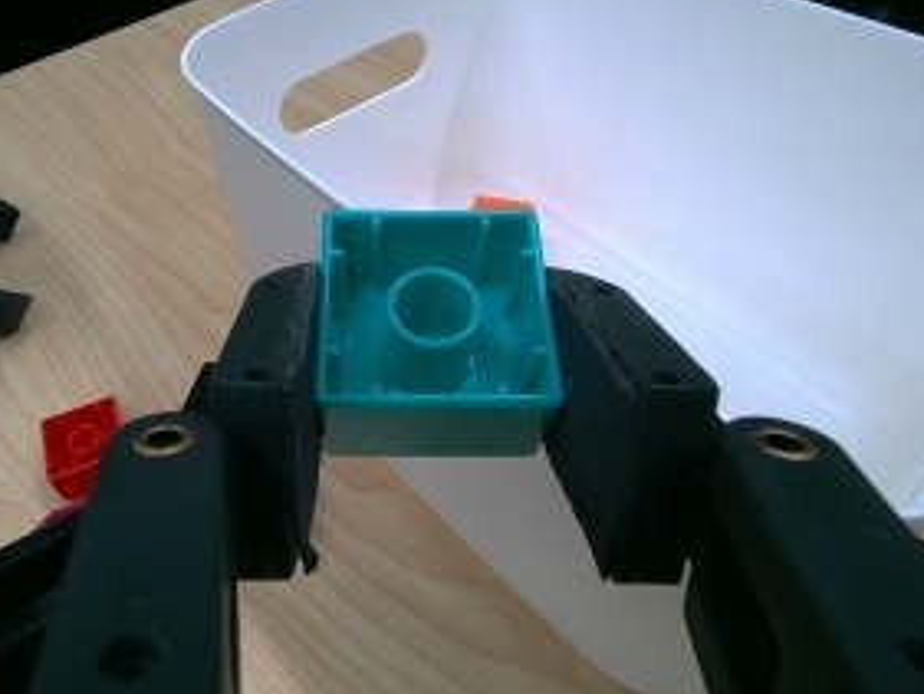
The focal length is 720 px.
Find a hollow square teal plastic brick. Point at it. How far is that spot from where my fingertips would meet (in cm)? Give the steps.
Where the fingertips would meet: pixel (429, 344), depth ≈ 11.2 cm
Hollow square teal plastic brick: pixel (455, 376), depth ≈ 10.3 cm
Forward = object depth - fingertip depth = 10.3 - 11.2 = -0.9 cm
Right of the fingertips ≈ 0.3 cm
Down from the fingertips ≈ 0.4 cm
Straight-line distance = sqrt(forward^2 + right^2 + down^2) = sqrt((-0.9)^2 + 0.3^2 + 0.4^2) = 1.0 cm
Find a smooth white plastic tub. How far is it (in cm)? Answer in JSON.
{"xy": [784, 162], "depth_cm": 27.2}
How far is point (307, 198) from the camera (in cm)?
20.0
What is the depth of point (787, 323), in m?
0.303
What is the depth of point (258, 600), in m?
0.263
